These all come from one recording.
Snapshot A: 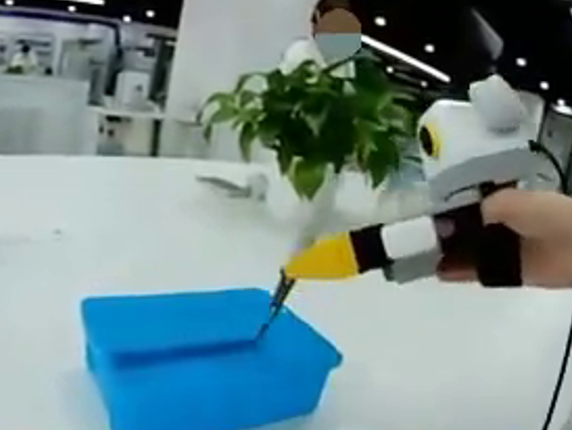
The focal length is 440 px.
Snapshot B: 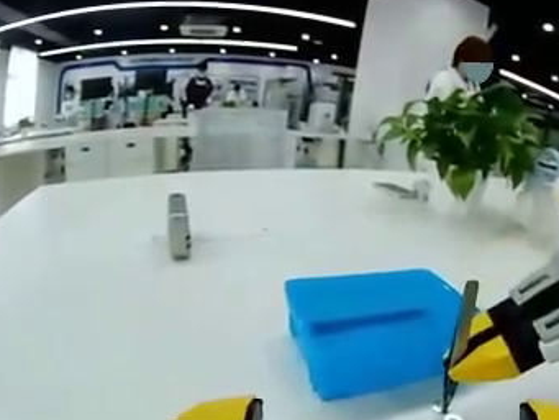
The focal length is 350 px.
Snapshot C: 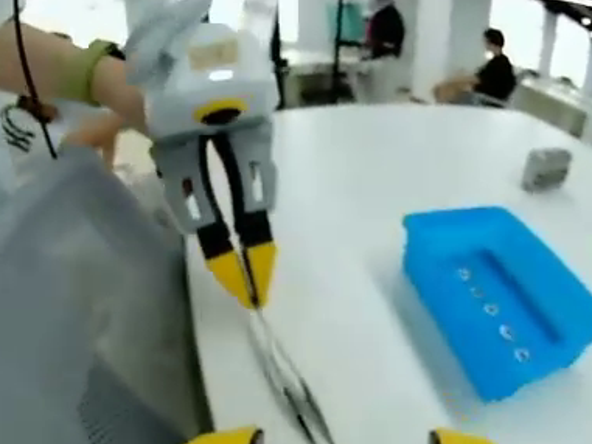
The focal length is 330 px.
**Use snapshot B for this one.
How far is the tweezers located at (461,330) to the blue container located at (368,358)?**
75 mm

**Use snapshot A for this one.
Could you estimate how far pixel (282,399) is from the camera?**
291 mm

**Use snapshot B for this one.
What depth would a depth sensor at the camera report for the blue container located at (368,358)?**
237 mm

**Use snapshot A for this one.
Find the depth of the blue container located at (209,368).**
342 mm

